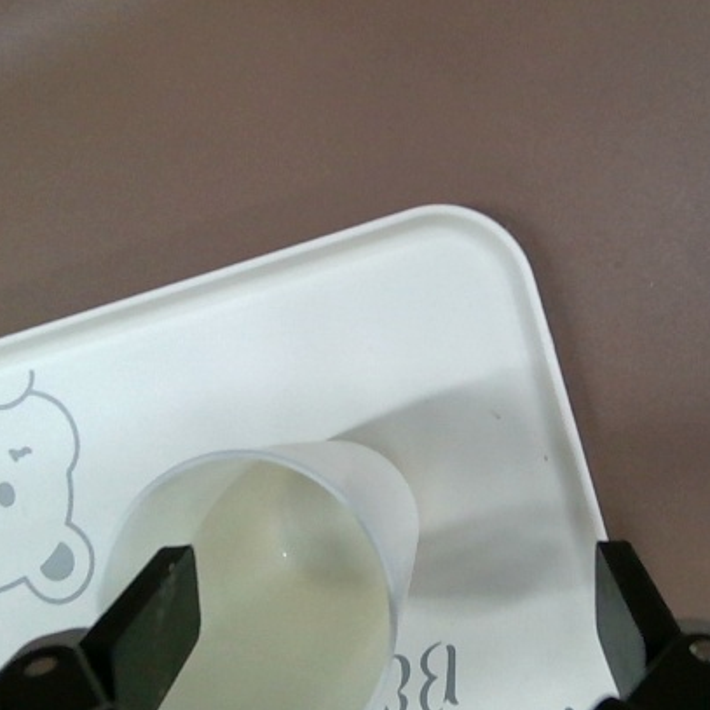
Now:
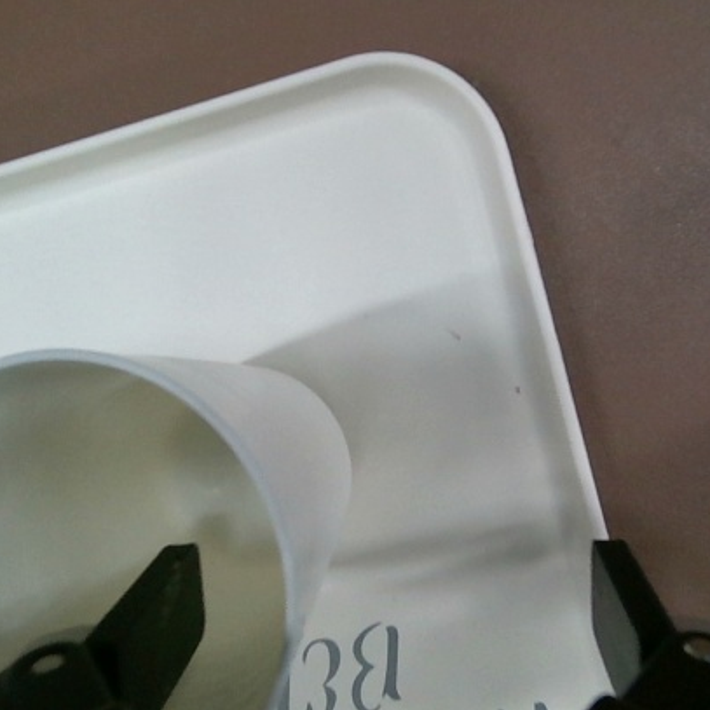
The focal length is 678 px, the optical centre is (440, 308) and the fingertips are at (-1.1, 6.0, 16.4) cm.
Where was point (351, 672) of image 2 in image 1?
[419, 682]
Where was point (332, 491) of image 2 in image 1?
[405, 539]
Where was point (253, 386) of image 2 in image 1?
[345, 460]
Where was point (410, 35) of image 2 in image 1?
[456, 187]
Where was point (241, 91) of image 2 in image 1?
[330, 235]
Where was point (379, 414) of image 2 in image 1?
[438, 477]
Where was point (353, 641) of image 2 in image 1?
[420, 656]
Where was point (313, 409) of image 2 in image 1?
[390, 475]
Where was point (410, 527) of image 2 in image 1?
[463, 566]
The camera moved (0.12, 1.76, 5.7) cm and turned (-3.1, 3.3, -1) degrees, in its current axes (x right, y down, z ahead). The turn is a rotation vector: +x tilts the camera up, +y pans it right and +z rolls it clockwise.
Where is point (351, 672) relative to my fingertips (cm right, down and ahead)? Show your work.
In image 1: (419, 682)
Lens distortion: small
With the camera's turn undone = (419, 682) rotated by (3.1, -3.3, 1) degrees = (375, 636)
Disparity in y = 636 - 672 = -36 px
Pixels from centre = 636 - 308 = 328 px
Depth = (focal length * move down - pixels from centre * move ahead) / disparity = (678 * 1.76 - 328 * 5.7) / (-36) = (1193.28 - 1869.6) / (-36) = -676.32 / (-36) = 18.8 cm
Right of the camera ~ -2.5 cm
Down from the camera ~ 10.2 cm
Offset = (right, down, depth) - fingertips = (-2.5, 10.2, 18.8) - (-1.1, 6.0, 16.4) = (-1.4, 4.2, 2.4) cm
Is that point where the fingertips would close? no
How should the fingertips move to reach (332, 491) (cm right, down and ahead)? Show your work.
In image 1: (405, 539)
Lens distortion: small
With the camera's turn undone = (405, 539) rotated by (3.1, -3.3, 1) degrees = (363, 499)
Disparity in x = 363 - 332 = 31 px
Pixels from centre = 363 - 440 = -77 px
Depth = (focal length * move right - pixels from centre * move ahead) / disparity = (678 * 0.12 - (-77) * 5.7) / 31 = (81.36 - (-438.9)) / 31 = 520.26 / 31 = 16.8 cm
Right of the camera = (x - centre x) * depth / focal length = (332 - 440) * 16.8 / 678 = -2.7 cm
Down from the camera = (y - centre y) * depth / focal length = (491 - 308) * 16.8 / 678 = 4.5 cm
Offset = (right, down, depth) - fingertips = (-2.7, 4.5, 16.8) - (-1.1, 6.0, 16.4) = (-1.6, -1.5, 0.4) cm
Is that point where the fingertips would close? maybe
